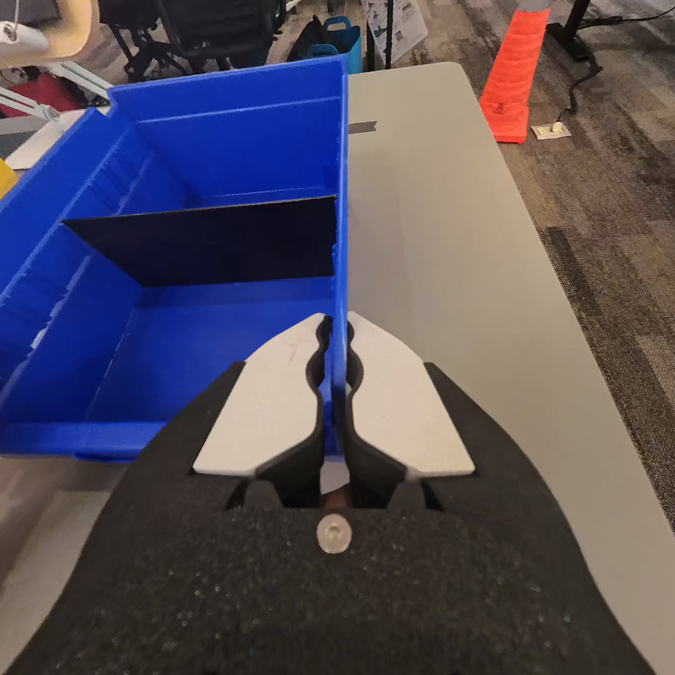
Estimate the real-world distance between the point at (31, 540) and the point at (13, 248). No need to be exact. 0.18 m
Estimate the real-world distance between the point at (301, 152) and the point at (481, 305). No need to be exact. 0.23 m
Estimate the real-world distance between the point at (550, 133) and the point at (465, 30). No need to be exact. 1.50 m
How far is the point at (550, 133) from me, looking through this camera? No need to be exact. 1.42 m
Work out how far the point at (14, 401) is from the camera's viewpoint. No need to be exact. 0.17 m
Find the distance between the point at (465, 30) and the camera. No need to be exact. 2.15 m
Taking 0.1 m as the threshold, is the point at (301, 152) beyond it from the camera? (Y/N) Y
What is the distance between the camera and the point at (481, 305)? No need to be exact. 0.22 m
